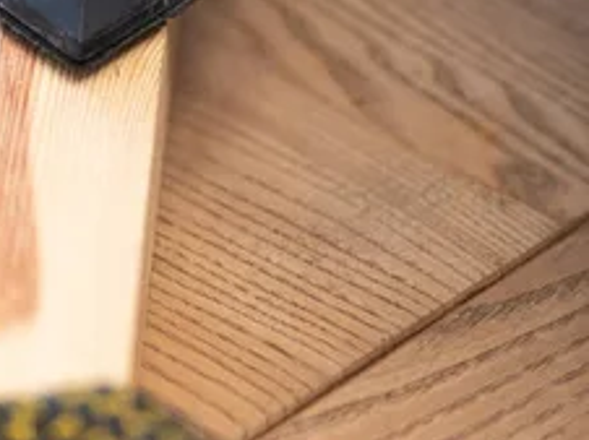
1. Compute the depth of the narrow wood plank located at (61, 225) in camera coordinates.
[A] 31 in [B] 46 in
[A]
